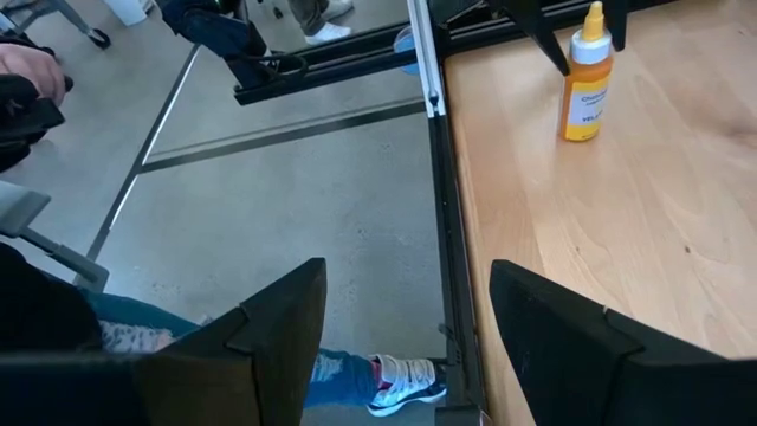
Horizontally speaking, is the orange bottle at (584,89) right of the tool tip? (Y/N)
Y.

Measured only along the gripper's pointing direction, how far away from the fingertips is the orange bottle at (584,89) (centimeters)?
Approx. 22.1 centimeters.

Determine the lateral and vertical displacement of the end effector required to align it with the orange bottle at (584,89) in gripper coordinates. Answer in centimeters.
15.3 centimeters right and 4.0 centimeters up.

